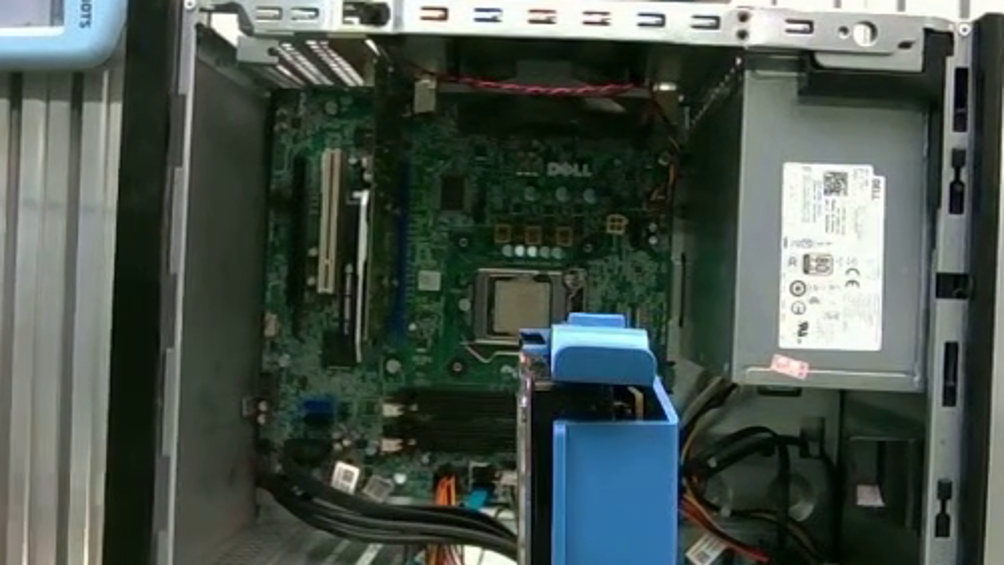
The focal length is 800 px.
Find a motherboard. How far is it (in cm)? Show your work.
Pixel: (435, 231)
Edges: (264, 285), (668, 308)
Span in the image = sqrt((668 - 264)^2 + (308 - 285)^2) = 405 px
Real span ≈ 24.4 cm
Distance = focal length * real span / span in the image = 800 * 24.4 / 405 = 48.2 cm
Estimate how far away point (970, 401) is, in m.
0.316
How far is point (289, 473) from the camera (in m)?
0.419
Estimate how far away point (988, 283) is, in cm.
31.4
